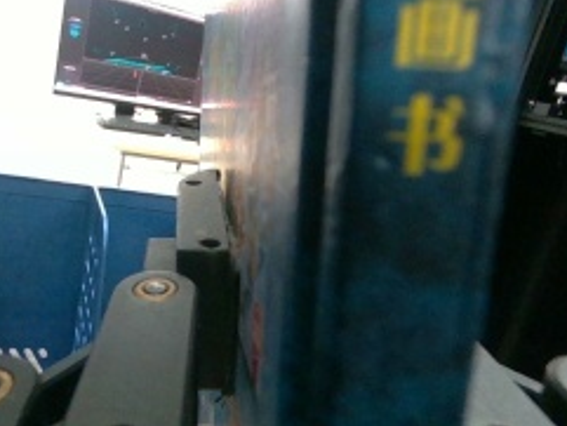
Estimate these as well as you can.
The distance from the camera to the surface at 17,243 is 0.34 m.
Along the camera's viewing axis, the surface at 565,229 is 1.52 m out.
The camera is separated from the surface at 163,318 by 0.07 m.
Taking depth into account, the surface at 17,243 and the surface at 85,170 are 1.48 m apart.
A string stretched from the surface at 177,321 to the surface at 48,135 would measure 1.73 m.
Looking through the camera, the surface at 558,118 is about 1.42 m away.
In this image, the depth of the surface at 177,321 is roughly 0.07 m.
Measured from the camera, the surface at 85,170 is 1.72 m away.
